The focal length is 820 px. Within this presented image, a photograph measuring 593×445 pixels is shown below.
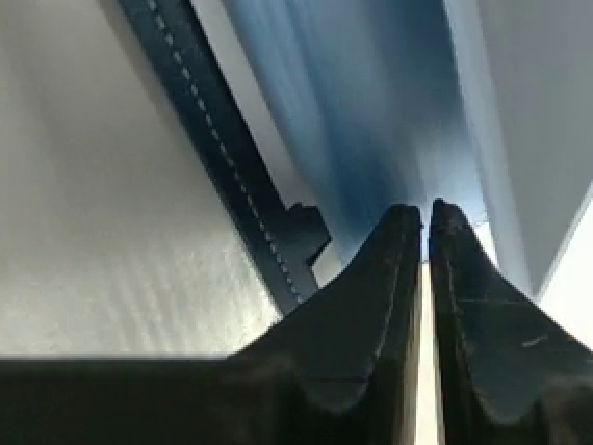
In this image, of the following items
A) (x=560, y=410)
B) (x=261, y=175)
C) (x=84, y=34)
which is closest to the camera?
(x=560, y=410)

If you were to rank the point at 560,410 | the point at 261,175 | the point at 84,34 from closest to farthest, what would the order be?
the point at 560,410
the point at 84,34
the point at 261,175

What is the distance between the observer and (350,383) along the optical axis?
0.241 feet

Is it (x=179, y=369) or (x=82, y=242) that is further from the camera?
(x=82, y=242)

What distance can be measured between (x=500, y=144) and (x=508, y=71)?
0.011 metres

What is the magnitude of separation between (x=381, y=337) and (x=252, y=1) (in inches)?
1.96

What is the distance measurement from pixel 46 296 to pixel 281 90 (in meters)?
0.047

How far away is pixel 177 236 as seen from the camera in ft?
0.445

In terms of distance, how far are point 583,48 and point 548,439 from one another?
0.384 ft

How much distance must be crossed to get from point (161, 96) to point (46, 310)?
0.122ft

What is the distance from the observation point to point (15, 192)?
0.388 feet

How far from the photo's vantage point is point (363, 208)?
0.140 metres

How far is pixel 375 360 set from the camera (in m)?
0.081

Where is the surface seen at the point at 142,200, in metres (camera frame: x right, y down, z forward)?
(-0.023, -0.004, 0.129)

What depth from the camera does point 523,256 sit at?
12.9cm

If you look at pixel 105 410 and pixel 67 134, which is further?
pixel 67 134

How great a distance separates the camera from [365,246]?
12.1 centimetres

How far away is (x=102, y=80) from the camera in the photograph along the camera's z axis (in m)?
0.116

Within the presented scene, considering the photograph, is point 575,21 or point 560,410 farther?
point 575,21

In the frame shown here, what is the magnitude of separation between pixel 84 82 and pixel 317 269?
0.054m

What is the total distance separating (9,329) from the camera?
13.0cm

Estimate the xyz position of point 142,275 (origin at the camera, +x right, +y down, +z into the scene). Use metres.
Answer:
(-0.024, 0.008, 0.136)

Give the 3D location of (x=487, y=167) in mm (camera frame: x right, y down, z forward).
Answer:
(28, -8, 119)
